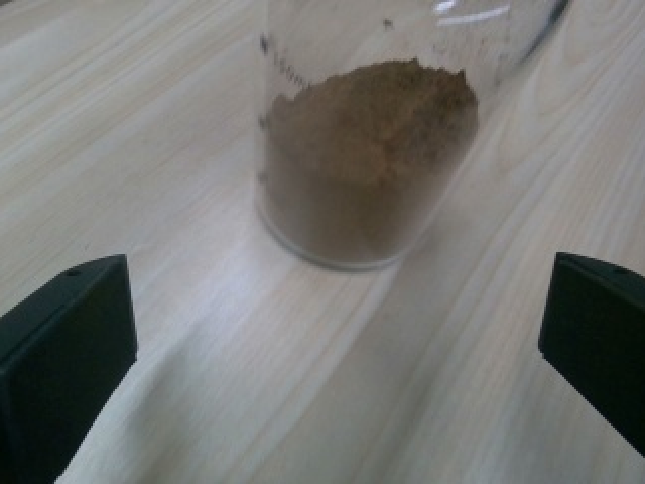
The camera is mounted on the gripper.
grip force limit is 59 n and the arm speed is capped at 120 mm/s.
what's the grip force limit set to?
the grip force limit is 59 n.
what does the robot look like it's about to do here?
pick up the beaker
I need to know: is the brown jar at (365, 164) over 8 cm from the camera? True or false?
True.
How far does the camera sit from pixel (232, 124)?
Maybe 19.9 cm.
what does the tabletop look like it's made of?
it looks like pale wood or a wood-grain laminate.
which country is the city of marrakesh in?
marrakesh is in morocco.
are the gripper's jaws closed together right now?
no, they're wide open with a big gap between them.
